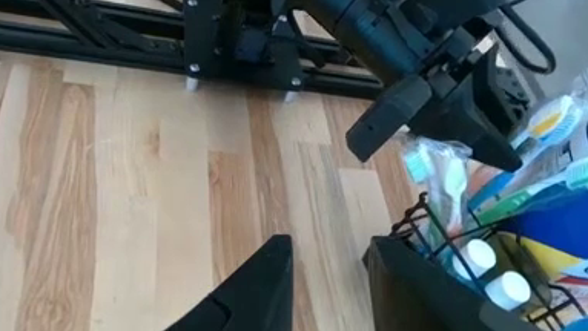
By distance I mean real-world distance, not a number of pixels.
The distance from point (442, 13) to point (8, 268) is 33.8 cm.
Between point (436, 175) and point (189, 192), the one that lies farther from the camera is point (189, 192).
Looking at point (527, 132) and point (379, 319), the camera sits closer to point (379, 319).
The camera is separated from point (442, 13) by 31.2 cm.
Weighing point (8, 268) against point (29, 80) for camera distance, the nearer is point (8, 268).
